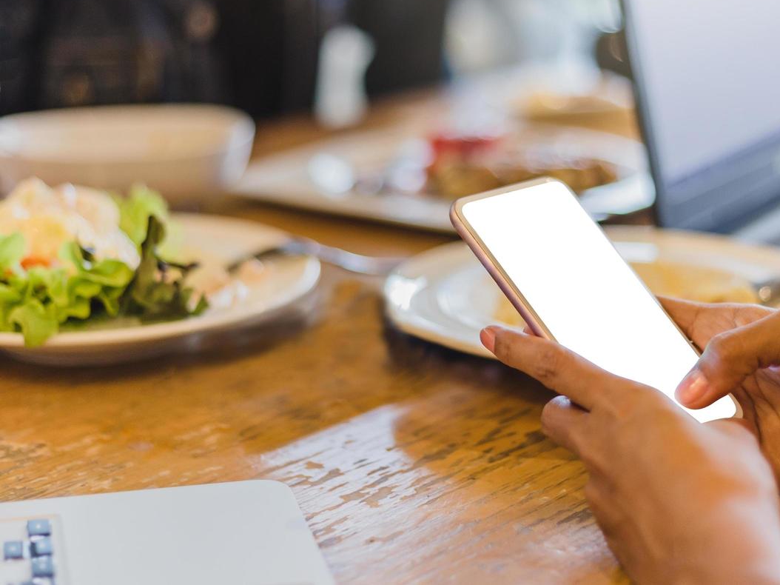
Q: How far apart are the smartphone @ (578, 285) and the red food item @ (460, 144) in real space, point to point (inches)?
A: 16.9 in.
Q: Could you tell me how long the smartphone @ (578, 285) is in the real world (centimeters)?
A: 14.7 cm.
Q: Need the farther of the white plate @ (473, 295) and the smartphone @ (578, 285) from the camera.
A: The white plate.
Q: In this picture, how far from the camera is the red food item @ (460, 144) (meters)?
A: 1.086 m.
